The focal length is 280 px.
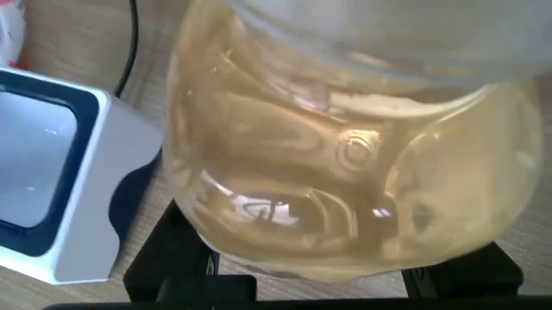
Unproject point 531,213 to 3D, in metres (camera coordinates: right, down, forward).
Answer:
(0.166, 0.039, 0.181)

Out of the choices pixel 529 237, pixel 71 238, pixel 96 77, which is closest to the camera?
pixel 71 238

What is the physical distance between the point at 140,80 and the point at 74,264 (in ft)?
0.476

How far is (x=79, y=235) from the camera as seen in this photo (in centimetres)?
15.0

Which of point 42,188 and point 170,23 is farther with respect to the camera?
point 170,23

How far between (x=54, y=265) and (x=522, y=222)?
0.272m

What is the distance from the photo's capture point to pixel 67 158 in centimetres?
14.6

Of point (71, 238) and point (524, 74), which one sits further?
point (524, 74)

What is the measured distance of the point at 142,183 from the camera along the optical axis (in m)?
0.193

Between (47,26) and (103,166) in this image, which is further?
(47,26)

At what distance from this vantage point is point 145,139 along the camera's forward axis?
0.181m

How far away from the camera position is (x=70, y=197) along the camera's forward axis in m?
0.143

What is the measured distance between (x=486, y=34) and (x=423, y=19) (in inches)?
1.73

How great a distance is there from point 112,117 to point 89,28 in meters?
0.163

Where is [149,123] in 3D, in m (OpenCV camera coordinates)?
(-0.082, -0.020, 0.184)

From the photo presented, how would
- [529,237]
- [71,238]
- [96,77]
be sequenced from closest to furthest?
[71,238] < [529,237] < [96,77]

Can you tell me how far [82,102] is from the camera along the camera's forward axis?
151mm

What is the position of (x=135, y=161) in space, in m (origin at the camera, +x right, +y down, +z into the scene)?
(-0.088, 0.005, 0.179)

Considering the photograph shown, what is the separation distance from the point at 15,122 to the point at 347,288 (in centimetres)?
22.2

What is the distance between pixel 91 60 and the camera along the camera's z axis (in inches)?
9.63

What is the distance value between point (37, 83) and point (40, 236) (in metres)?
0.085

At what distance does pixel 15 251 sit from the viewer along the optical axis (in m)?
0.142

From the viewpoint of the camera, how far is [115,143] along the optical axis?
0.158m
